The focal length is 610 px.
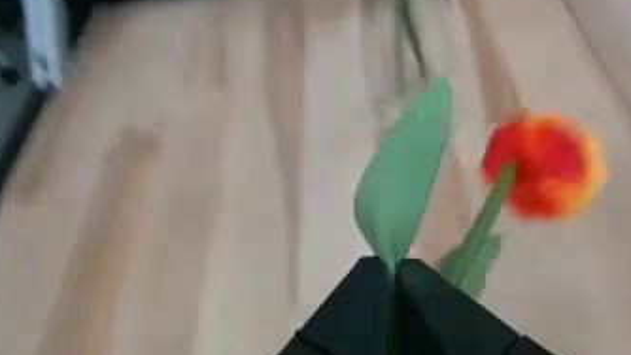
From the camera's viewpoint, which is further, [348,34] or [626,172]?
[348,34]

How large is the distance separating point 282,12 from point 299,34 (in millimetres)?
39

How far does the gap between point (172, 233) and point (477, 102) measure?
7.43 inches

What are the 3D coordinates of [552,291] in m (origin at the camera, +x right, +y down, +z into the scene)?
(0.103, 0.049, 0.260)

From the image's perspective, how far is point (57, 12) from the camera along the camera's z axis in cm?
48.1

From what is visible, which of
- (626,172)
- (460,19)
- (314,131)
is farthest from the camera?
(460,19)

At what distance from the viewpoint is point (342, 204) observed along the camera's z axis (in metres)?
0.322

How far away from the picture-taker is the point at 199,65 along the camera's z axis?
0.449 meters

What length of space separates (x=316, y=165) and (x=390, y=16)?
0.091 m

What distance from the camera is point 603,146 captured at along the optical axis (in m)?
0.315

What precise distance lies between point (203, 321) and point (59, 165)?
0.170 meters

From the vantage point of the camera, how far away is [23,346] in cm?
29.5

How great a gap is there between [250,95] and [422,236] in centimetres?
16.9

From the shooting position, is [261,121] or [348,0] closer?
[261,121]

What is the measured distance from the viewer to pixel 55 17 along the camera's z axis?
1.569ft

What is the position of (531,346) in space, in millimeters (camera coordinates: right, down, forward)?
(25, 20, 70)

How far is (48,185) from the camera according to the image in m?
0.381

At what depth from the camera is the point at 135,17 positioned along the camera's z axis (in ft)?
1.707

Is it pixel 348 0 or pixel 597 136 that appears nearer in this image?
pixel 597 136

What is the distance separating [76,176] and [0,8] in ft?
0.846

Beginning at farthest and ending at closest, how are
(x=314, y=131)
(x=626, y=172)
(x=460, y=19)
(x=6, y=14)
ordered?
(x=6, y=14)
(x=460, y=19)
(x=314, y=131)
(x=626, y=172)

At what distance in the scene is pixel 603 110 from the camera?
334mm

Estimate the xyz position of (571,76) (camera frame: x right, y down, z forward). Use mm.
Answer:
(154, -61, 361)
